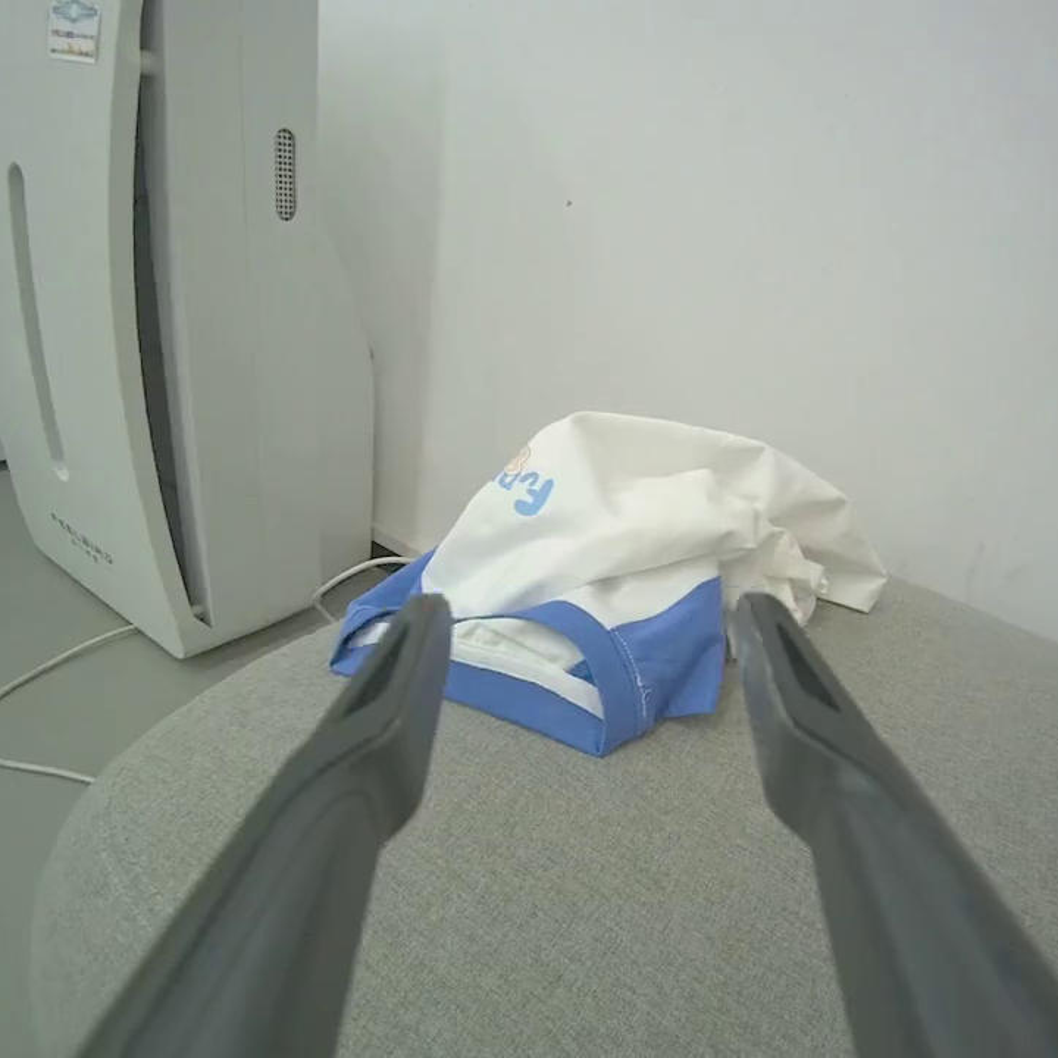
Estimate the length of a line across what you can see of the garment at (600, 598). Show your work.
True size ~ 15.9 cm
Opposite edges: (511, 461), (676, 715)
Size in pixels = sqrt((676 - 511)**2 + (715 - 461)**2) = 303 px
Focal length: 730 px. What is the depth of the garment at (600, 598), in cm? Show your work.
Distance from the camera = focal length * true size / size in pixels = 730 * 15.9 / 303 = 38.3 cm
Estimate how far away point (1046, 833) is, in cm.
29.8
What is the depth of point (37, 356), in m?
0.837
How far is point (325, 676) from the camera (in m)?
0.361
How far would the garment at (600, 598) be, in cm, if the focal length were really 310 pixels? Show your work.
Distance from the camera = focal length * true size / size in pixels = 310 * 15.9 / 303 = 16.3 cm
